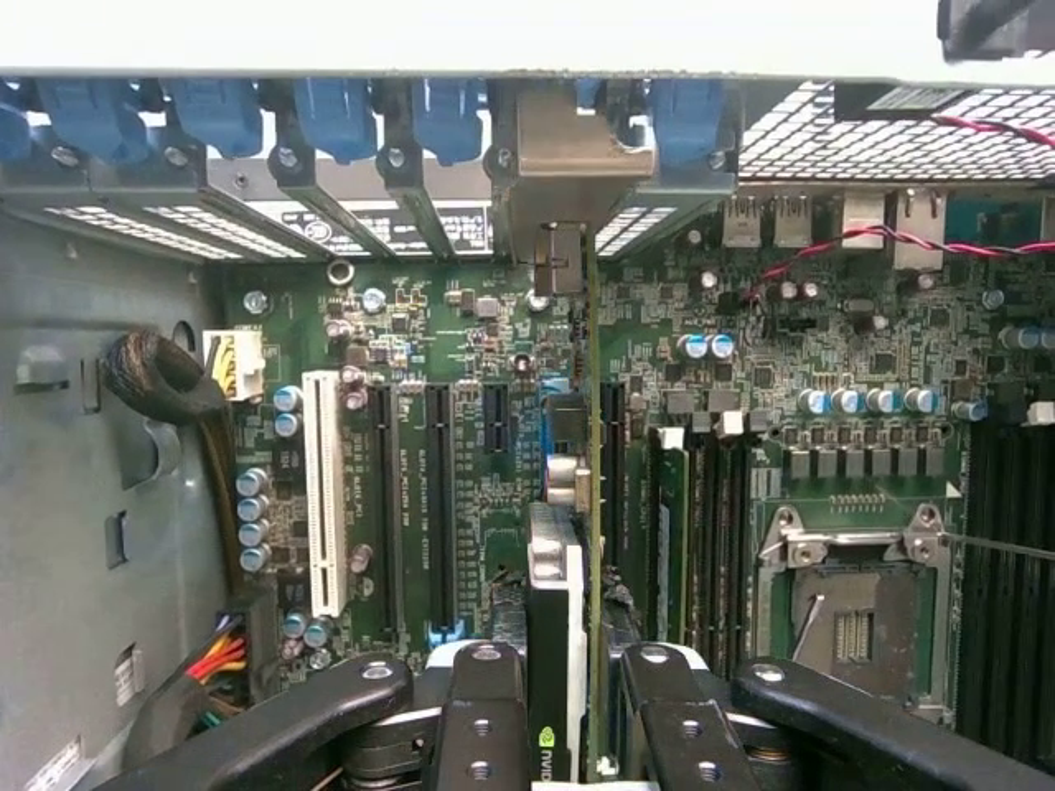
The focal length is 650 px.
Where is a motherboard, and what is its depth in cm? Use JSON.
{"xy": [793, 412], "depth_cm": 24.1}
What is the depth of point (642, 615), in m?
0.243
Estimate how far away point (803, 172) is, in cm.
19.2
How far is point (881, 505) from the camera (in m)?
0.246
